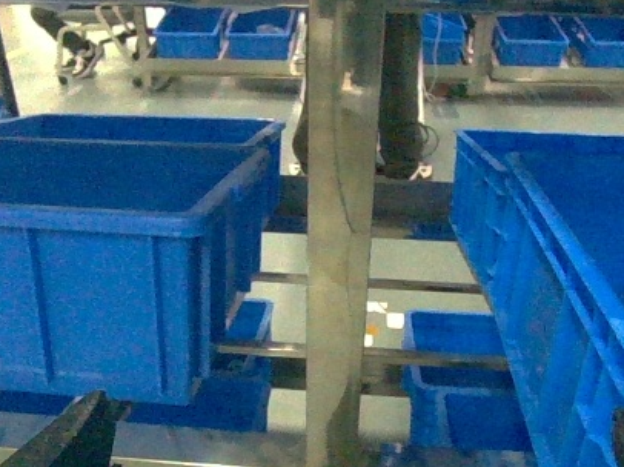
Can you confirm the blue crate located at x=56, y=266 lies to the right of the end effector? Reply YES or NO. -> NO
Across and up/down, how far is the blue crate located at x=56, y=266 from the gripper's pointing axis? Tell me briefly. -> You'd move 8.4 inches to the left and 7.3 inches down.
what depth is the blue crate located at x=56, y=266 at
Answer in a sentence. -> The camera sees the blue crate located at x=56, y=266 at a depth of 19.4 inches.
